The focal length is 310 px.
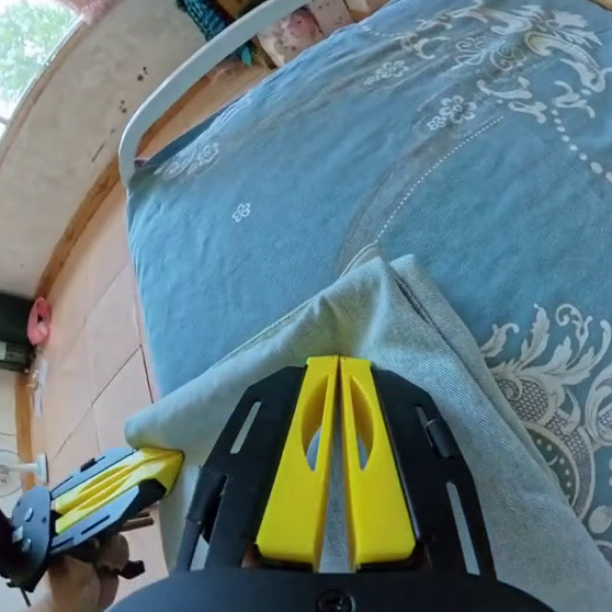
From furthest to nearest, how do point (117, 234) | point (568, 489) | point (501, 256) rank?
point (117, 234)
point (501, 256)
point (568, 489)

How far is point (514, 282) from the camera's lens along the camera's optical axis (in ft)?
0.92

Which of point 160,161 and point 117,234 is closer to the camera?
point 160,161

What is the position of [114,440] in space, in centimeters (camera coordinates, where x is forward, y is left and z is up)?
(192.0, 146.3, -91.7)

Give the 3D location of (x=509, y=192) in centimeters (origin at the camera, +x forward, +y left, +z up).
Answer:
(30.9, -23.4, 14.7)

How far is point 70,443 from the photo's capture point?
2.35m

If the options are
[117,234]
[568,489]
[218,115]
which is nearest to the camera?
[568,489]

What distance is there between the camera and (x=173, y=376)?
0.46 metres

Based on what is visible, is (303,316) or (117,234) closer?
(303,316)

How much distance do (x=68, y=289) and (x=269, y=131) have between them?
13.325 ft

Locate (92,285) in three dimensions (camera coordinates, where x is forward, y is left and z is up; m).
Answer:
(2.859, 2.228, 0.305)

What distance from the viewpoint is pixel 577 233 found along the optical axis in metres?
0.26

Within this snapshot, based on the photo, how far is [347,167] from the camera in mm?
436

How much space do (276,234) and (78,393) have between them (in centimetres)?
305.4

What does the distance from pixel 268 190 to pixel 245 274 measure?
0.15 metres

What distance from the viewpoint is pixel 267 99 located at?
0.61 m

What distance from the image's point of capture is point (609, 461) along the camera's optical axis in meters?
0.18

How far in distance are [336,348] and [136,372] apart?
2094 mm

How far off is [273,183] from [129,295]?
2.27 metres

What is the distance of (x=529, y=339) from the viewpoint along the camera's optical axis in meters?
0.26

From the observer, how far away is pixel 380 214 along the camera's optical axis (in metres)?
0.39

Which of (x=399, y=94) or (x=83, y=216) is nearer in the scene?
(x=399, y=94)

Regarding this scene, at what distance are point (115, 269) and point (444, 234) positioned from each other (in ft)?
9.85
